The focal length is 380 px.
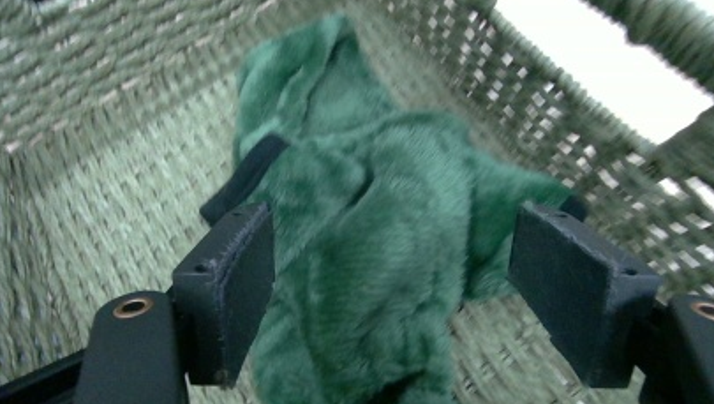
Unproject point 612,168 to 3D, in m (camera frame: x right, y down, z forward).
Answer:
(0.104, -0.014, 0.154)

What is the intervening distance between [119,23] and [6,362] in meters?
0.19

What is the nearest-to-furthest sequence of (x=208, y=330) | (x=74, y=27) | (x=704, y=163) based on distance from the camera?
(x=208, y=330)
(x=704, y=163)
(x=74, y=27)

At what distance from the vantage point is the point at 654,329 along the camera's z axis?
0.07 meters

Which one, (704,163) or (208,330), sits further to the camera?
(704,163)

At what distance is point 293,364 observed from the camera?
0.15 meters

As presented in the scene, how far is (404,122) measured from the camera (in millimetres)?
162

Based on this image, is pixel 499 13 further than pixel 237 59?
No

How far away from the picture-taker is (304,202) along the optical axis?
155 mm

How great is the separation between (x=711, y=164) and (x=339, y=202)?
12.3cm

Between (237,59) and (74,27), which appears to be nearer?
(74,27)

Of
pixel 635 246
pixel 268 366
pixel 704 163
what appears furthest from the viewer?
pixel 635 246

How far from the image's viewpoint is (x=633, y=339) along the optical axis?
68mm

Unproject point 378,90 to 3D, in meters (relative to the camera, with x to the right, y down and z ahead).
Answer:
(0.012, -0.062, 0.213)

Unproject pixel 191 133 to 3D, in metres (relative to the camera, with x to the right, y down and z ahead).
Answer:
(-0.105, -0.044, 0.243)

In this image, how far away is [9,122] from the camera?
23.7 centimetres

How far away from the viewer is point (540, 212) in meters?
0.09

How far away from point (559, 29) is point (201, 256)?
25.4 centimetres

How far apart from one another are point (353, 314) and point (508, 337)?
8.7cm

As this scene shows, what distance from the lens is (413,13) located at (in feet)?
0.72

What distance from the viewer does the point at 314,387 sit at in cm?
14.3

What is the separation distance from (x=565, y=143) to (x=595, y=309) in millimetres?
120

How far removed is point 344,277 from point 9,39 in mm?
223
